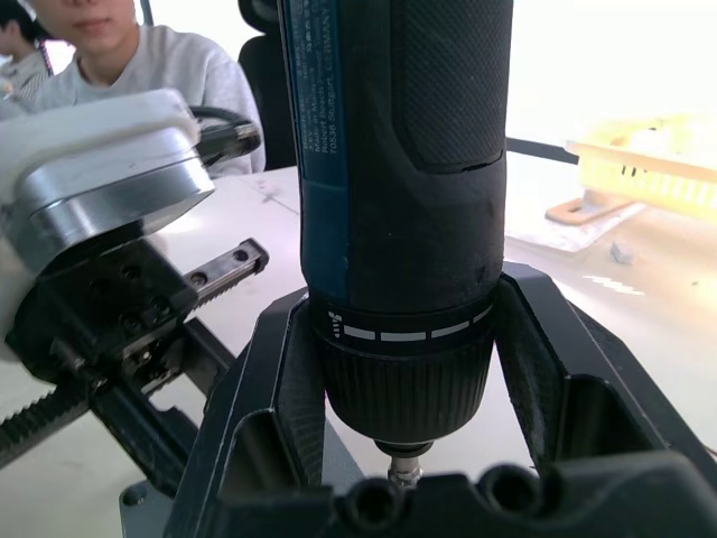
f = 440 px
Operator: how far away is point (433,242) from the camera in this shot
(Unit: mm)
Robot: 68 mm or so.
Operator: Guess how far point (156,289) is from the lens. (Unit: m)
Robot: About 0.123 m.
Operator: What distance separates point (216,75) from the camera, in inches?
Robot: It's 31.7 in away.
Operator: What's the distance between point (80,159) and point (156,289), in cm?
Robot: About 4.8 cm, straight-line.
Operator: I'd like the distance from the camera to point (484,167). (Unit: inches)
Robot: Depth: 2.7 in.
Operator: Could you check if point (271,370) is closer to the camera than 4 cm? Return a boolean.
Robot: false
